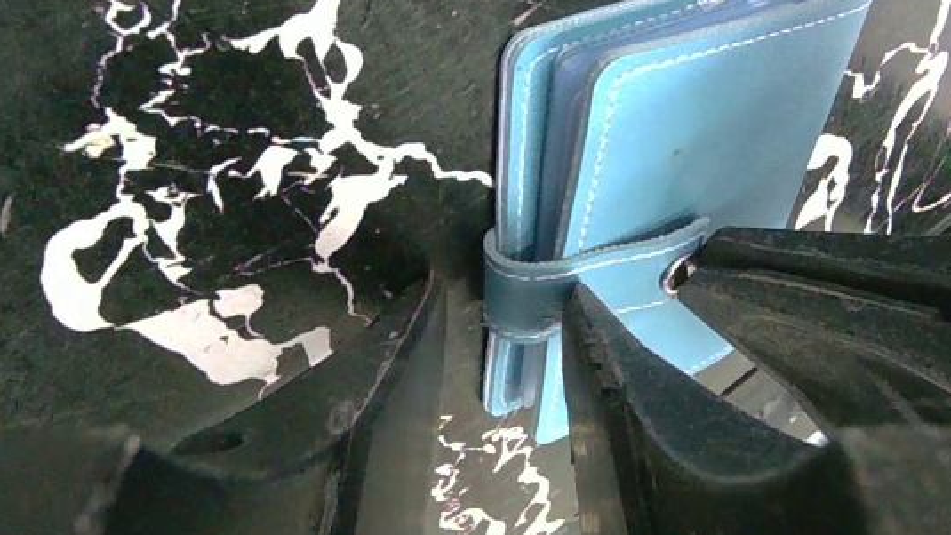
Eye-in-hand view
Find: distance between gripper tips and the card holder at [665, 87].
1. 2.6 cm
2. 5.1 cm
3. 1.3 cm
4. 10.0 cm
2.
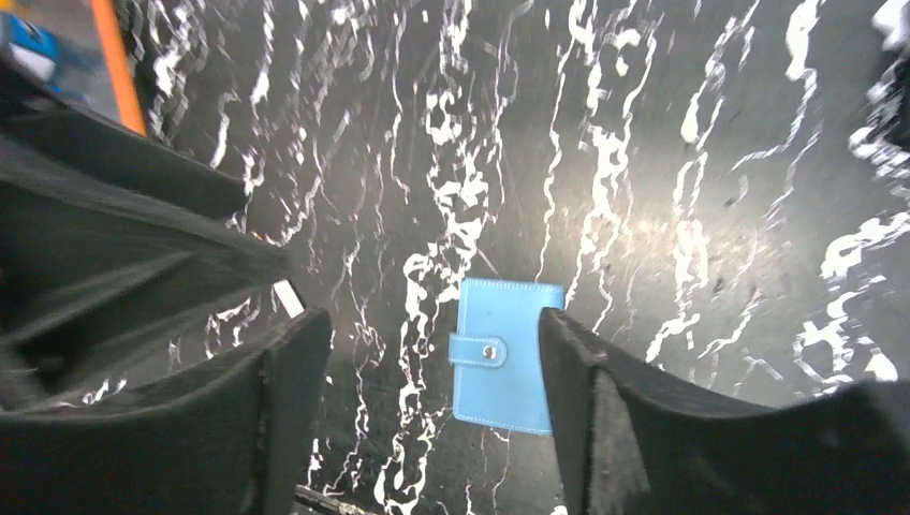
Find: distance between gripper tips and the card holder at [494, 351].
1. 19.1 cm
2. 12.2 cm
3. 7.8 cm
1.
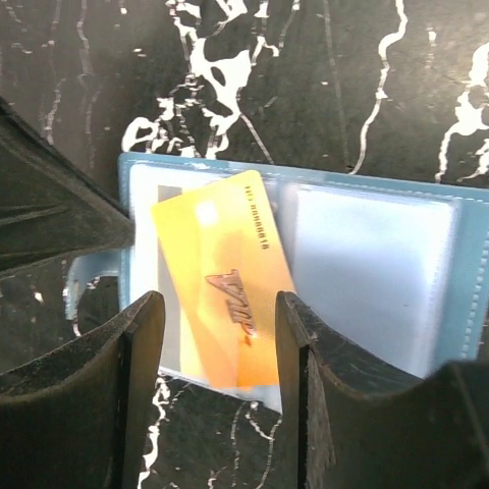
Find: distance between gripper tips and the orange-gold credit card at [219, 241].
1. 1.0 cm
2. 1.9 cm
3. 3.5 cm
3.
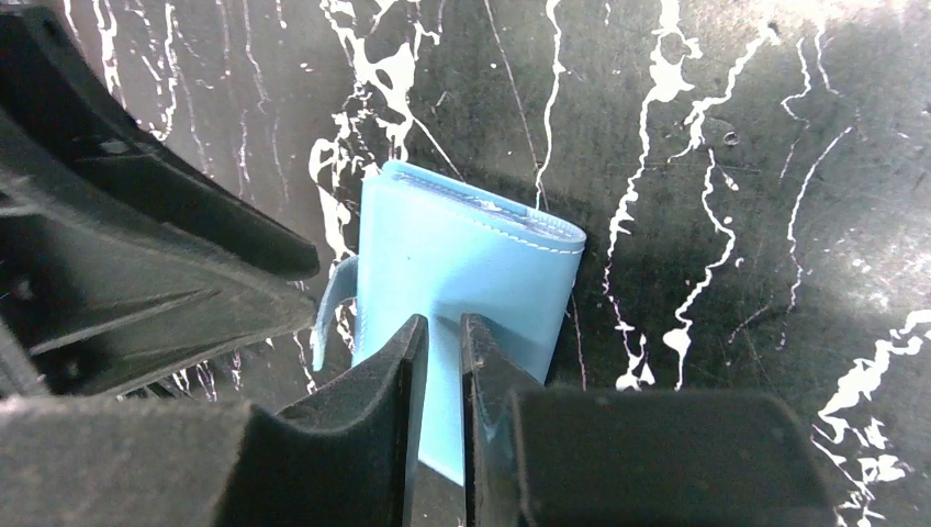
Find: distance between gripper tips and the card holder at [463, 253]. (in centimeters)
2.4 cm.
